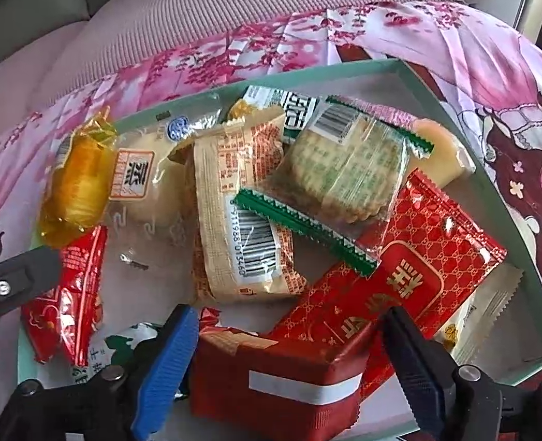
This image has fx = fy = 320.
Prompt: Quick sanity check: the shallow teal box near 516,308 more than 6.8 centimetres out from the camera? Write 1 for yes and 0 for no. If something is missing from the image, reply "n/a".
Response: 1

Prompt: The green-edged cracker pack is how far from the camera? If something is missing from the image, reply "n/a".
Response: 12.9 centimetres

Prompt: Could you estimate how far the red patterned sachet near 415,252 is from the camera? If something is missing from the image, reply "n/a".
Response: 12.5 centimetres

